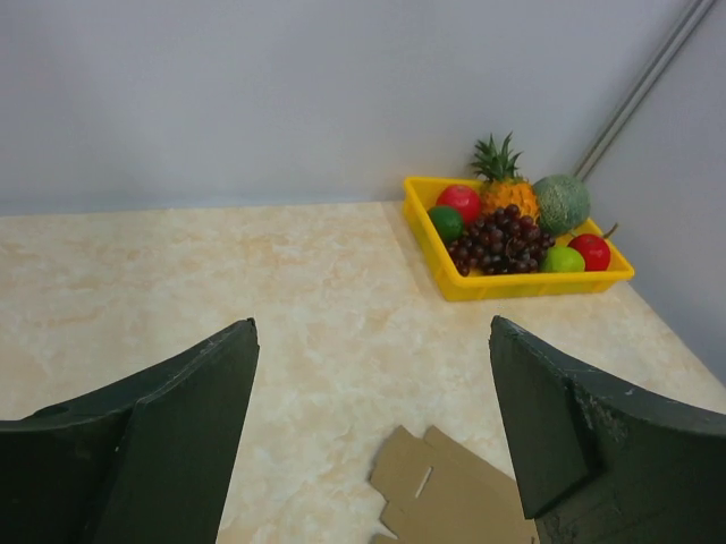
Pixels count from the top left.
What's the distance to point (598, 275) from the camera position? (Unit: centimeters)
73.5cm
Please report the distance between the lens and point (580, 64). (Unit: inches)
30.1in
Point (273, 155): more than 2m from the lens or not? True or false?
false
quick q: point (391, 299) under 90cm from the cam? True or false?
true
